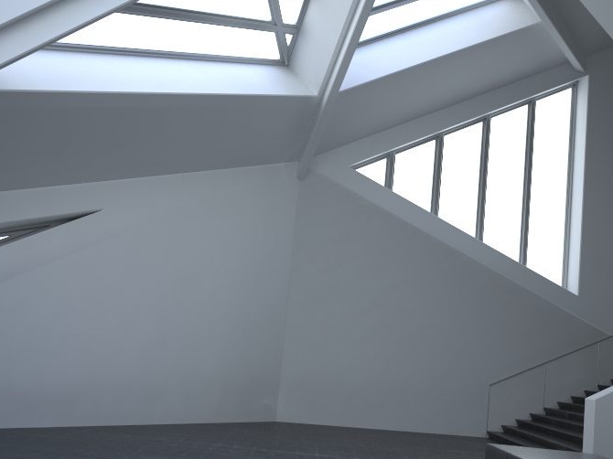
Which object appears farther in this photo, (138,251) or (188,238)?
(188,238)

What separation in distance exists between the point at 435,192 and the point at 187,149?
771 centimetres

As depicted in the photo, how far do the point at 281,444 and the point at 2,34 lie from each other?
7705 millimetres

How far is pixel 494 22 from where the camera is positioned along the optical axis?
19.2m

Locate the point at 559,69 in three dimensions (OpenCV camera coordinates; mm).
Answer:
(6591, -4158, 21440)

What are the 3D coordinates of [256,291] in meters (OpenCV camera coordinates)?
(-1.08, 1.34, 17.54)

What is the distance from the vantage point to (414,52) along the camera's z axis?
1844cm

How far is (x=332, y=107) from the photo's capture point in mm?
17963

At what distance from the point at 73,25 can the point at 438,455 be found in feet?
30.5

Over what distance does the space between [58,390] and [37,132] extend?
4.12 meters

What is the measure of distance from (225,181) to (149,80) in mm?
3705

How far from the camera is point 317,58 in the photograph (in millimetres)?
16792

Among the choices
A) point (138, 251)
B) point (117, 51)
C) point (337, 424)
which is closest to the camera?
point (117, 51)

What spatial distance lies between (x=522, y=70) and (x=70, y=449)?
1504cm

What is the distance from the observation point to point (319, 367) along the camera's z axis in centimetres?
1860

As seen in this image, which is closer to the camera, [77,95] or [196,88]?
[77,95]

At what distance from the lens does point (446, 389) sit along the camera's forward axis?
1942 centimetres

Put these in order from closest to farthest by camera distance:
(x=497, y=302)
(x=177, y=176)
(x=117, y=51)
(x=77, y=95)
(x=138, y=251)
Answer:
1. (x=77, y=95)
2. (x=117, y=51)
3. (x=138, y=251)
4. (x=177, y=176)
5. (x=497, y=302)

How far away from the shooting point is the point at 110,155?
1361 cm

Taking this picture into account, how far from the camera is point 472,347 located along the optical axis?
19.7m

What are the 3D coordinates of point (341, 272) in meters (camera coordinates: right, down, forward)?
(0.82, 1.02, 19.05)

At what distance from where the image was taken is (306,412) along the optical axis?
18.4m

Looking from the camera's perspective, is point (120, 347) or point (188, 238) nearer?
point (120, 347)
